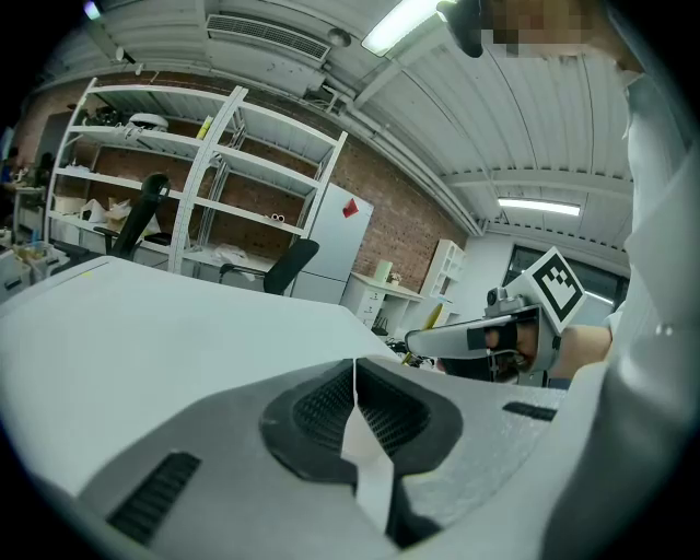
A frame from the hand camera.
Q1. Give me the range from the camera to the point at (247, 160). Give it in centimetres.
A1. 97.4

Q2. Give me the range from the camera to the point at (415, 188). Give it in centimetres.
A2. 250.8

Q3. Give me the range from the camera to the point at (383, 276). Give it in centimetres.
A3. 231.3

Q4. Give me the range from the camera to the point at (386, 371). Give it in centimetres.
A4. 8.1

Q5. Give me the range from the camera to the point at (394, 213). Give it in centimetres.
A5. 246.7

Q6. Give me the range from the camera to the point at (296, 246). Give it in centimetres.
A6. 107.1

